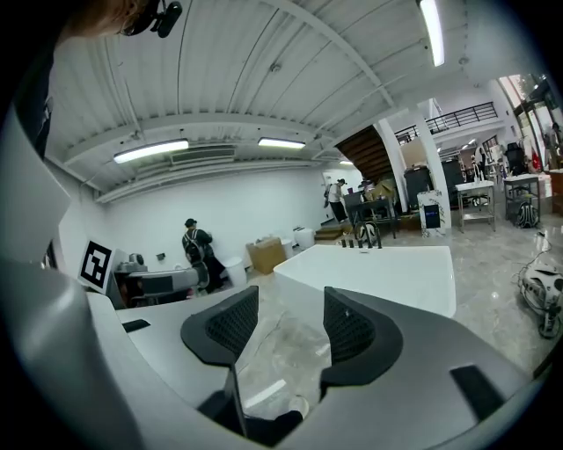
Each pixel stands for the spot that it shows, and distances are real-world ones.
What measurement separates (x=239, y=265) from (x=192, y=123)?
253.5 cm

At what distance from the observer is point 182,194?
103.67 inches

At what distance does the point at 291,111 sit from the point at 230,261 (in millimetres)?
3218

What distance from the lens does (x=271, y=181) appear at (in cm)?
395.8

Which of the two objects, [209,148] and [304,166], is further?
[304,166]

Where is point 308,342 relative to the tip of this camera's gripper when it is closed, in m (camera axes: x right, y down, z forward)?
(0.204, 1.004, 0.834)

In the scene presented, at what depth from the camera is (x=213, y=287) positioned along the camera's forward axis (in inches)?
93.94

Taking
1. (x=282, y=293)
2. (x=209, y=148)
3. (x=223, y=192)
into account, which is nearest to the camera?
(x=282, y=293)

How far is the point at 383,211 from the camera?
10.090ft

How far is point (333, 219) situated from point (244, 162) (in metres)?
4.090

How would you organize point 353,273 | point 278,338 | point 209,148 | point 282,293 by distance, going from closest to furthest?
point 353,273 → point 278,338 → point 282,293 → point 209,148

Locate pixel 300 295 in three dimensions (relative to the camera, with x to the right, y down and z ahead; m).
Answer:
(0.124, 0.626, 1.065)

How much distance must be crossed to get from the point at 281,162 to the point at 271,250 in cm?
245.9

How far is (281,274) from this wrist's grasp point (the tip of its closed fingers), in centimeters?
124.3

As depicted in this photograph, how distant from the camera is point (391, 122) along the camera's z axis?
14.389ft

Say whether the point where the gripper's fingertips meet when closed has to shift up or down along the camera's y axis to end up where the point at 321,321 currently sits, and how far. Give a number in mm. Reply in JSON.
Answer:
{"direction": "down", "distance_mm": 738}

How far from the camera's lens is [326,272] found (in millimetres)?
1038

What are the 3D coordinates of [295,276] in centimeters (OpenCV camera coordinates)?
(7.9, 46.1, 111.0)

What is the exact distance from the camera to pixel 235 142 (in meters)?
2.303

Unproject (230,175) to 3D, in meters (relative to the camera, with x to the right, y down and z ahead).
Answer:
(-1.450, -1.271, 3.242)

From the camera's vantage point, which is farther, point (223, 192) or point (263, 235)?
point (263, 235)

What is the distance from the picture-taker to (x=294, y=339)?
1.007m

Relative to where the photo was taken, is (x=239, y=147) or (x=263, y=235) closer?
(x=239, y=147)

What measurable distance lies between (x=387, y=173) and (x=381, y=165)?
41.7 cm

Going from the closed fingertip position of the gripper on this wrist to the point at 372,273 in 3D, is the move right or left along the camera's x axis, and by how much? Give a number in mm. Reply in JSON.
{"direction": "right", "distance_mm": 610}

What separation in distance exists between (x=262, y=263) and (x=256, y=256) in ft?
0.879

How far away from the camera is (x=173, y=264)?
2.398 meters
